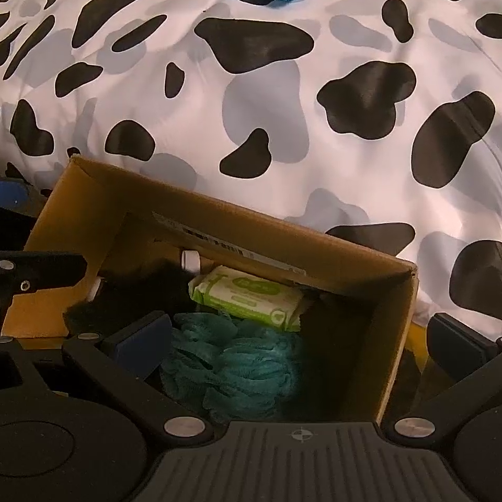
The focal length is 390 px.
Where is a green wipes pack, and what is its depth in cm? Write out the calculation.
Pixel: (249, 292)
Edge pixels: (191, 279), (303, 313)
Apparent size = √((303 - 191)² + (313 - 279)²) = 117 px
Physical size ≈ 10.2 cm
Depth = focal length × physical size / apparent size = 390 × 10.2 / 117 = 34.0 cm
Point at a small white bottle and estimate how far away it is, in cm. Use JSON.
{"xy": [190, 260], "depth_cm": 36.8}
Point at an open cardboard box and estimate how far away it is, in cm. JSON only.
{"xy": [389, 276], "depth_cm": 21.8}
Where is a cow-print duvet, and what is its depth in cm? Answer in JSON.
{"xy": [358, 93], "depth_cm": 26.9}
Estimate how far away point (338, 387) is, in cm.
25.9
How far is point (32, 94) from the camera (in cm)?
31.6
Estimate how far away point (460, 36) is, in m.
0.286
